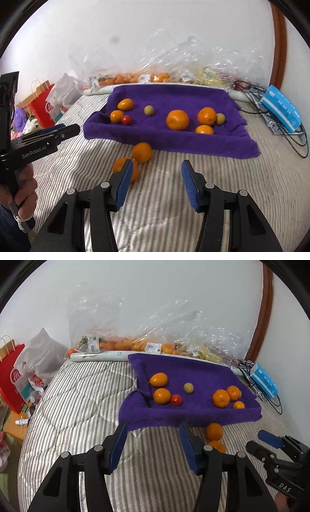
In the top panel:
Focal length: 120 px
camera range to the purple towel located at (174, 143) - 0.20 metres
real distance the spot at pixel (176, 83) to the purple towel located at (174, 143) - 0.24 metres
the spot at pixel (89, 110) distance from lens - 0.36 metres
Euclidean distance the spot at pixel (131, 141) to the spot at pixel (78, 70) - 0.36 metres
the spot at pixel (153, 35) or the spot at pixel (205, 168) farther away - the spot at pixel (153, 35)
